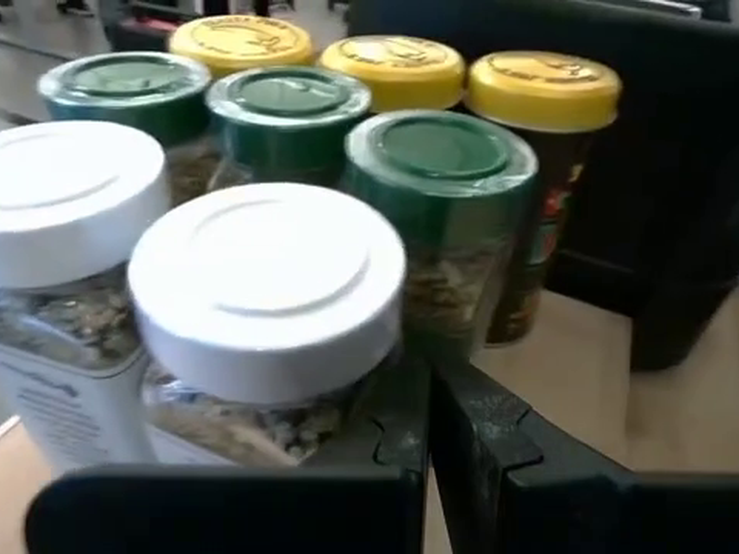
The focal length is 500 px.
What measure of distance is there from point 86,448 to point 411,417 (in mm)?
95

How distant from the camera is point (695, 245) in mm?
216

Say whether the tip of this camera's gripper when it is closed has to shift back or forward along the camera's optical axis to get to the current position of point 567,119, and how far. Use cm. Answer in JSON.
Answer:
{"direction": "forward", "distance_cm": 4.2}

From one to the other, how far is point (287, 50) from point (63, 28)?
3913mm

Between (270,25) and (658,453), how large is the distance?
0.806 feet

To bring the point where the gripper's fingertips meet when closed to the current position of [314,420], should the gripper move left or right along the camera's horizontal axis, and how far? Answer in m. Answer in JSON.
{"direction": "left", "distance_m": 0.021}

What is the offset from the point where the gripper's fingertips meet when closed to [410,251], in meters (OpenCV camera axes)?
(-0.002, -0.026, 0.003)

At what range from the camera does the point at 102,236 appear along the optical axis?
0.294 feet

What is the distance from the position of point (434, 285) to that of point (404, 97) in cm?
6.8

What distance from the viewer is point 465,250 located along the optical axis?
11.2 cm

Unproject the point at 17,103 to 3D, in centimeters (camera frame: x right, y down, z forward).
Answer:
(-170.1, -83.7, 240.8)

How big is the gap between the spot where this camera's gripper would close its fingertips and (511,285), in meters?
0.097

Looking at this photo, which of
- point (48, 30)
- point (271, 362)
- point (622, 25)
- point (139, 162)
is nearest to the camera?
point (271, 362)

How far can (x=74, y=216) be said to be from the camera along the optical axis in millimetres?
86

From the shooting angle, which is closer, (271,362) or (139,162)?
(271,362)

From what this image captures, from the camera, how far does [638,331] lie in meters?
0.248

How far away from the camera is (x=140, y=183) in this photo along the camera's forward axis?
9.4 cm

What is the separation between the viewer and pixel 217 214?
9.3 cm

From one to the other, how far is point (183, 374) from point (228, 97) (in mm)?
77

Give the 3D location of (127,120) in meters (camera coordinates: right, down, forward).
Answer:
(-0.059, -0.038, 0.121)

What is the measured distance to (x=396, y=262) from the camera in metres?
0.087

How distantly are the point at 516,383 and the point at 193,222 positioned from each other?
0.492 feet

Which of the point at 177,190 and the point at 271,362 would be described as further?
the point at 177,190

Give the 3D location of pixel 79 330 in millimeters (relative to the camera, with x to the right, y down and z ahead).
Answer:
(-57, 10, 98)

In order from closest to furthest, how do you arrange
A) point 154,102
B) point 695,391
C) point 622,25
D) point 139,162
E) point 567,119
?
point 139,162, point 154,102, point 567,119, point 622,25, point 695,391

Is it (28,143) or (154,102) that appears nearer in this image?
(28,143)

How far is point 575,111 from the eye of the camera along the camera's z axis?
15.0cm
